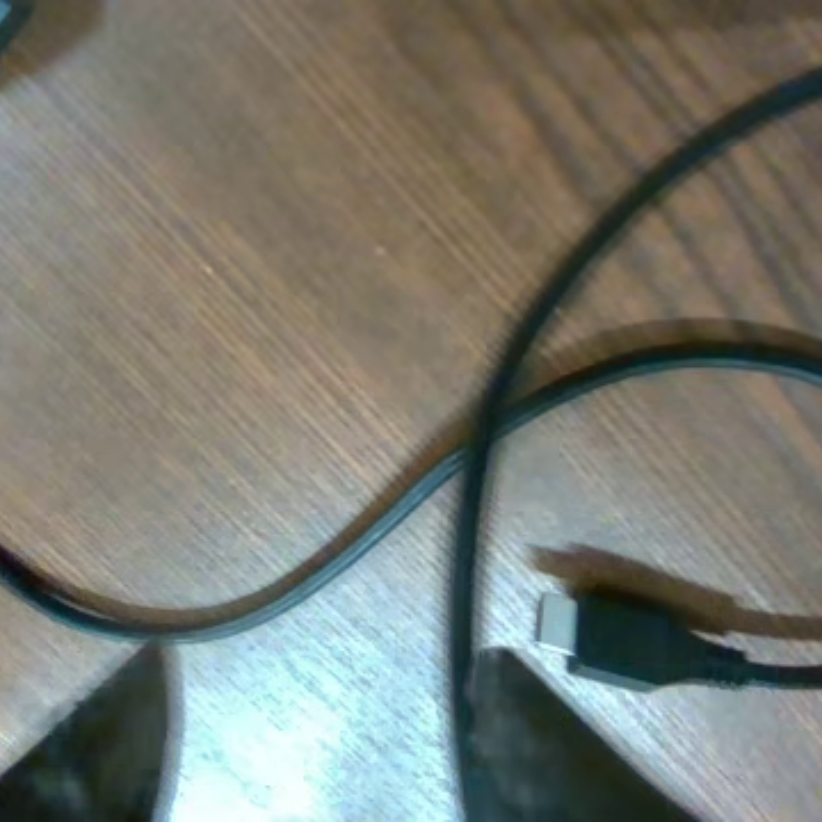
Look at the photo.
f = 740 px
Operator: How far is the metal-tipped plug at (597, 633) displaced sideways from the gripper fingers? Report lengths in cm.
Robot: 6.6 right
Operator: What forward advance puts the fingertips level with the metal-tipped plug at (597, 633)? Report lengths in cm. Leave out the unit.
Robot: 7.4
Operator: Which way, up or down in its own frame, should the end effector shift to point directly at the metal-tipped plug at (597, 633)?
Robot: down
